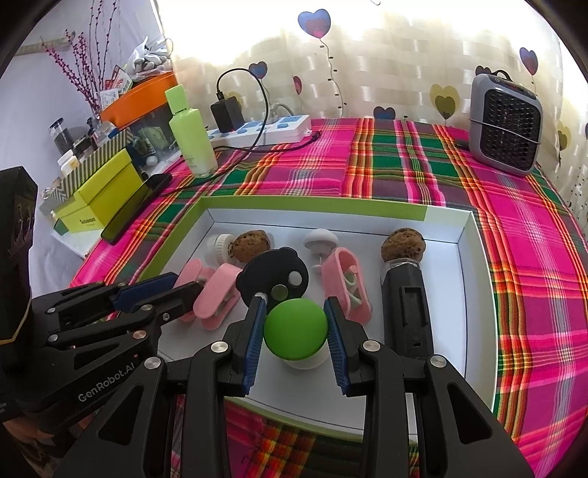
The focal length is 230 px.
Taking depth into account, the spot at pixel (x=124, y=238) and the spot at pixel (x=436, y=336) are 38.1 centimeters apart.
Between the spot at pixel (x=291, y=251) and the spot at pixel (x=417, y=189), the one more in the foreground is the spot at pixel (x=291, y=251).
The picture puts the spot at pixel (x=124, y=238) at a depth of 27.0 centimeters.
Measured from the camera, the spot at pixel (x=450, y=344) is 10.5 centimeters away.
